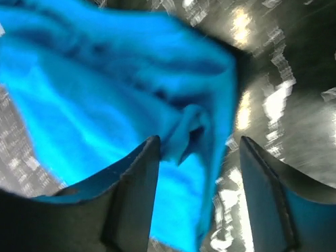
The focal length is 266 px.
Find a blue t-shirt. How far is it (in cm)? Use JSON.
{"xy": [112, 91], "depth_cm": 17.6}
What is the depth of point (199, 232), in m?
0.234
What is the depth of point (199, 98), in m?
0.174
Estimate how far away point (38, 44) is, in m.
0.214
